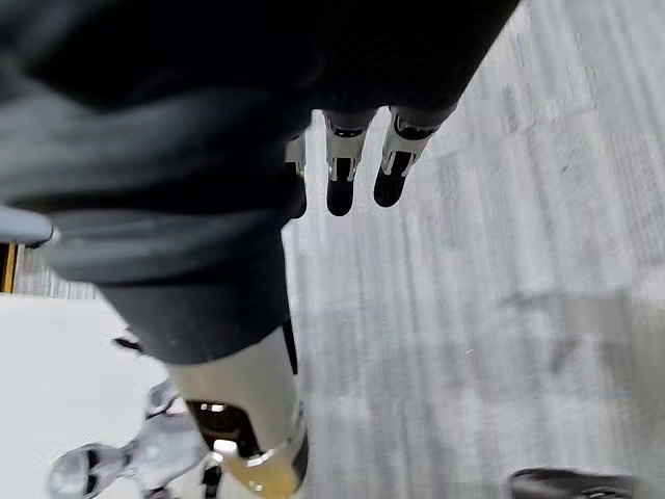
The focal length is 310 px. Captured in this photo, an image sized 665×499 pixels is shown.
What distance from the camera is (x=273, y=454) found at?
0.265 ft

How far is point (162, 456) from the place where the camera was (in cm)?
46.3

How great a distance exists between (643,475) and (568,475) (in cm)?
7.9

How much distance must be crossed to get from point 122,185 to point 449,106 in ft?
0.271

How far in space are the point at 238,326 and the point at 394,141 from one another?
0.352 feet

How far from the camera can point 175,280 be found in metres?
0.054

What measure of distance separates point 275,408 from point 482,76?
0.651 metres

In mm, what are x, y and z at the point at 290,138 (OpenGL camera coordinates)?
(-6, 22, -56)

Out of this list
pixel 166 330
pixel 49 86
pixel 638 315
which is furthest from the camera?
pixel 638 315

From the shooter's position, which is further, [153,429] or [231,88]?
[153,429]

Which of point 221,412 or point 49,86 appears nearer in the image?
point 49,86

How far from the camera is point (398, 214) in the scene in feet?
1.982

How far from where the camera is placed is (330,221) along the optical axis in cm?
69.3

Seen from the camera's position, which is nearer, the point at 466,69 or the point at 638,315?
the point at 466,69

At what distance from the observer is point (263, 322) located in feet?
0.214

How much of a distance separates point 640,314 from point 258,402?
1.690 feet

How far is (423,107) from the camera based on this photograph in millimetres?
78

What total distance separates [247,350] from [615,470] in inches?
21.08

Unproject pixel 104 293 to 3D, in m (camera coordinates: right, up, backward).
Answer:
(-0.041, -0.006, -0.058)

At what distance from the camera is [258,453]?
78mm

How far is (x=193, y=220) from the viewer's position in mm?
51

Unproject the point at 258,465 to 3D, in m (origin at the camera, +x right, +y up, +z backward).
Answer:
(-0.017, -0.052, -0.081)

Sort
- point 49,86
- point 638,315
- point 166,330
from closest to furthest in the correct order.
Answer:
point 49,86, point 166,330, point 638,315
